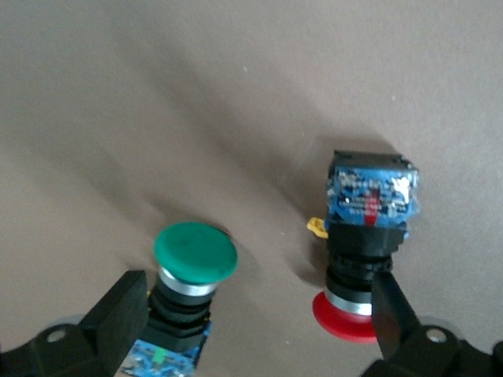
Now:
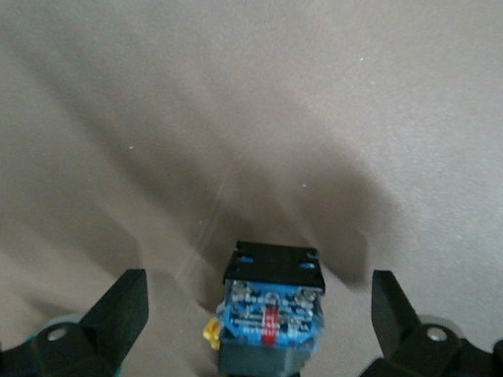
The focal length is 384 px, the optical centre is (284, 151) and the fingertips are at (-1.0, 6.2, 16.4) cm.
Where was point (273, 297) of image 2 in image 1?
[376, 182]
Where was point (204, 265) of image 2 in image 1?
[304, 175]
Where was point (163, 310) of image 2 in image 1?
[266, 215]
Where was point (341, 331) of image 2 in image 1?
[428, 226]
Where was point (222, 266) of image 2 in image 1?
[320, 174]
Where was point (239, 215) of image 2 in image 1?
[332, 131]
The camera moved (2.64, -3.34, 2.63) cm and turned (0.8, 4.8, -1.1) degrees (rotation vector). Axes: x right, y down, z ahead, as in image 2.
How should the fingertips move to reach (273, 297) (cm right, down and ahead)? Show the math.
Same point in image 1: (376, 182)
Lens distortion: small
Corrected for the turn = (376, 182) rotated by (-0.8, -4.8, 1.1) degrees = (342, 188)
Disparity in y = 188 − 297 = -109 px
Pixels from centre = 188 − 151 = 37 px
Depth = (focal length × move down − pixels from centre × move ahead) ÷ disparity = (384 × (-3.34) − 37 × 2.63) ÷ (-109) = (-1282.56 − 97.31) ÷ (-109) = -1379.87 ÷ (-109) = 12.7 cm
Right of the camera = (x − centre x) × depth ÷ focal length = (273 − 284) × 12.7 ÷ 384 = -0.4 cm
Down from the camera = (y − centre y) × depth ÷ focal length = (297 − 151) × 12.7 ÷ 384 = 4.8 cm
From the fingertips = (right, down, depth) − fingertips = (-0.4, 4.8, 12.7) − (-1.0, 6.2, 16.4) = (0.6, -1.4, -3.7) cm
Would closing now pinch that exact spot? maybe
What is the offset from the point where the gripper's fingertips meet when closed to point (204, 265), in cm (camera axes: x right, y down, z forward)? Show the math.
Same point in image 1: (304, 175)
Lens distortion: small
Corrected for the turn = (304, 175) rotated by (-0.8, -4.8, 1.1) degrees = (271, 180)
Disparity in y = 180 − 265 = -85 px
Pixels from centre = 180 − 151 = 29 px
Depth = (focal length × move down − pixels from centre × move ahead) ÷ disparity = (384 × (-3.34) − 29 × 2.63) ÷ (-85) = (-1282.56 − 76.27) ÷ (-85) = -1358.83 ÷ (-85) = 16.0 cm
Right of the camera = (x − centre x) × depth ÷ focal length = (204 − 284) × 16.0 ÷ 384 = -3.3 cm
Down from the camera = (y − centre y) × depth ÷ focal length = (265 − 151) × 16.0 ÷ 384 = 4.8 cm
From the fingertips = (right, down, depth) − fingertips = (-3.3, 4.8, 16.0) − (-1.0, 6.2, 16.4) = (-2.3, -1.4, -0.4) cm
Would closing now pinch that exact spot? maybe
